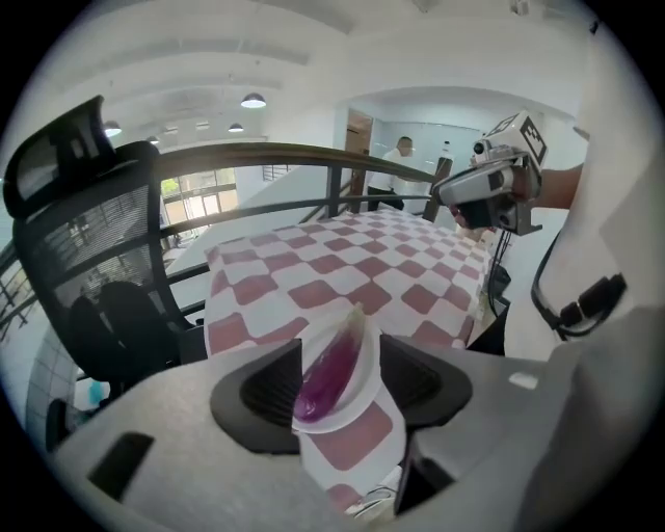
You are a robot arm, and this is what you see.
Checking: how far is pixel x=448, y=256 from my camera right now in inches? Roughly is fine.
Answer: 19 in
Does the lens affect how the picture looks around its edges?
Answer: Yes, it is a wide fisheye-style view with curved lines and dark, rounded corners.
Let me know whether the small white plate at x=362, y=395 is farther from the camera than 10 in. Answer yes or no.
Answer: no
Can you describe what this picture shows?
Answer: A gripper's black jaws are positioned around a purple eggplant on a white plate, on a table with a red and white checkered cloth, with a black mesh chair, a railing and another handheld device nearby.
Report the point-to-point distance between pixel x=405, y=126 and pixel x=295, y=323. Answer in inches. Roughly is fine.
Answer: 189 in
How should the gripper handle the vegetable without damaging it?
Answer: Close the jaws gently around its middle, using just enough force to hold it without bruising the smooth skin.
